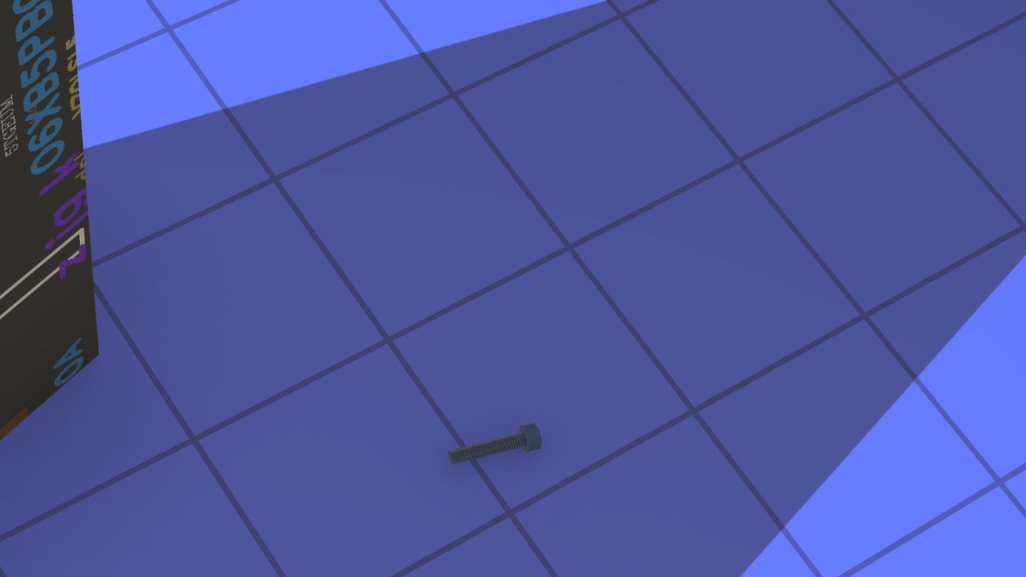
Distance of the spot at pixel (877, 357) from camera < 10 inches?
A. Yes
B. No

B

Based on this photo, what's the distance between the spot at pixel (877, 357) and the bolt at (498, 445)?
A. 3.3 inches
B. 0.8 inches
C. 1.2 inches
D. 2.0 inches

A

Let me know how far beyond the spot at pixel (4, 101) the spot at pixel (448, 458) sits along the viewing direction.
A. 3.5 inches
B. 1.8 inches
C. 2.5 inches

A

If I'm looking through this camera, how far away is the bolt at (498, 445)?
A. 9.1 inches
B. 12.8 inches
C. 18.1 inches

C

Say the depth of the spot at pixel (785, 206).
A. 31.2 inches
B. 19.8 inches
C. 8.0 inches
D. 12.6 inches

B

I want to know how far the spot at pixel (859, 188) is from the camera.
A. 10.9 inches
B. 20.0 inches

B

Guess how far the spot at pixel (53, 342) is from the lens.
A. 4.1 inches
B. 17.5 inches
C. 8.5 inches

B

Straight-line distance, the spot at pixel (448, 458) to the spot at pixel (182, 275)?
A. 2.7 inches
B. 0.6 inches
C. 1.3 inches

A

